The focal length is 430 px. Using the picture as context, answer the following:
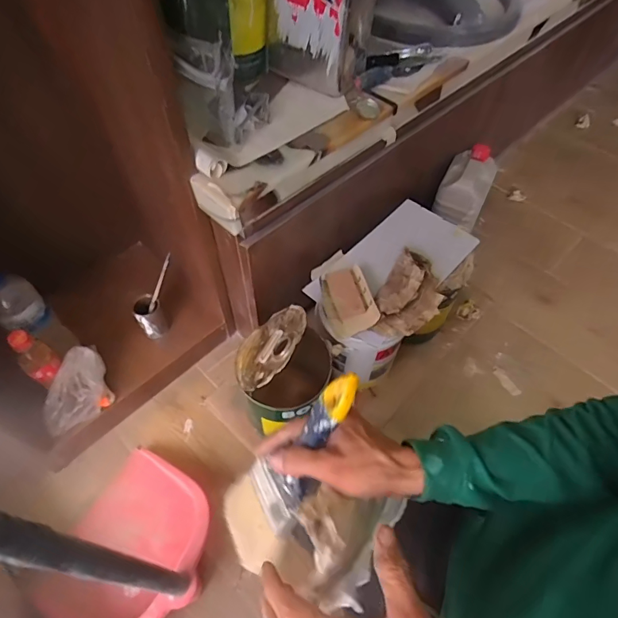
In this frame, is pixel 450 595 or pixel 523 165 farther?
pixel 523 165

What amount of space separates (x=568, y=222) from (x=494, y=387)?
64.1cm

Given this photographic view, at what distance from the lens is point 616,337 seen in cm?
103.9

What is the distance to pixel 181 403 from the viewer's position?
0.90 metres

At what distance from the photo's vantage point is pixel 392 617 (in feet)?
0.93

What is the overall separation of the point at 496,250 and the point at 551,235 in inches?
7.57

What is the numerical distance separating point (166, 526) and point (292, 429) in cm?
52.0

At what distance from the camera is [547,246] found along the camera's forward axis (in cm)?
120.5

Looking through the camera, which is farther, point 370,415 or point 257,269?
point 370,415

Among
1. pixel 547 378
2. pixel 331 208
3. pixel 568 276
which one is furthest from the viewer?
pixel 568 276

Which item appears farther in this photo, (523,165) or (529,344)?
(523,165)

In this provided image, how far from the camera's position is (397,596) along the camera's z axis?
289mm

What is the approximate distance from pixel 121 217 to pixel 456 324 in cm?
77.9

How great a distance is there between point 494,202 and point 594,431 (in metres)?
1.05

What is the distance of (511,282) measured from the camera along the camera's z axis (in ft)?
3.67

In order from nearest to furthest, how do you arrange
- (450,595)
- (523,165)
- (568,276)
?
1. (450,595)
2. (568,276)
3. (523,165)

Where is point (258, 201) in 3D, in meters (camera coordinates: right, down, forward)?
(-0.075, -0.159, 0.643)

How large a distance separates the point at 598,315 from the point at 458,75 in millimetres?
683

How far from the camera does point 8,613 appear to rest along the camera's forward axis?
624mm

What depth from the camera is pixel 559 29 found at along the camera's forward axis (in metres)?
1.16

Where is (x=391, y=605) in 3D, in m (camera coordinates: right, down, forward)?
(0.055, 0.196, 0.287)

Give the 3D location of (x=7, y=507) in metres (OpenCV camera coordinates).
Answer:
(-0.533, 0.350, 0.763)

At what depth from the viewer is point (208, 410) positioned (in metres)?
0.90
